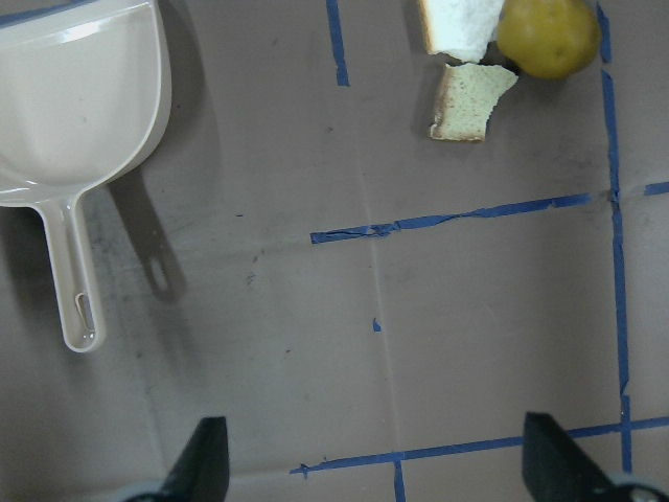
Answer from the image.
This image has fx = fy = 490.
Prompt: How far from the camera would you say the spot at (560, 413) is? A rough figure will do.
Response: 49 centimetres

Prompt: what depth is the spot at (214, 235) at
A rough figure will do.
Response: 47 centimetres

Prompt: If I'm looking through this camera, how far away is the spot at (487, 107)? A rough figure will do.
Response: 43 centimetres

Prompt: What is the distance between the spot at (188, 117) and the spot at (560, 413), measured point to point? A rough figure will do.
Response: 47 centimetres

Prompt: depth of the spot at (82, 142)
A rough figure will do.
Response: 45 centimetres

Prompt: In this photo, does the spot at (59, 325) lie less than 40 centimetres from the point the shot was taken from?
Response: No

